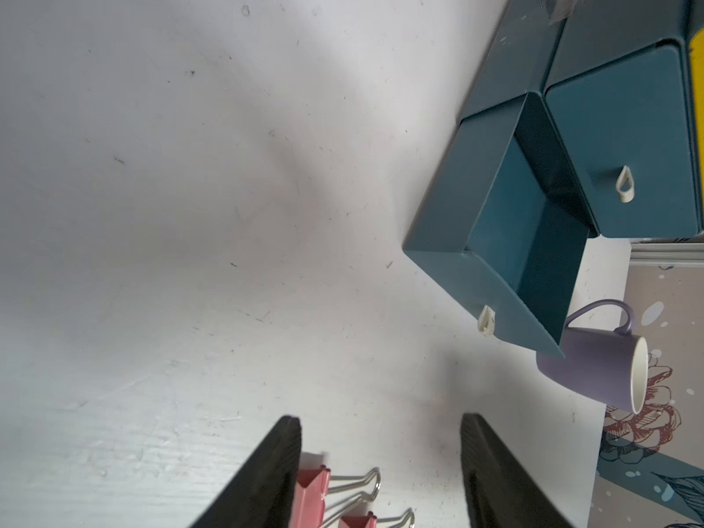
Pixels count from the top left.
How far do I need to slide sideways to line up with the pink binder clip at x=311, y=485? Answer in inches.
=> Approximately 1.7 inches to the left.
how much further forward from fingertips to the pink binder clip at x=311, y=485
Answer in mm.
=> About 42 millimetres.
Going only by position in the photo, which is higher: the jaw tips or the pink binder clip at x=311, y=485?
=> The jaw tips are higher in the photo.
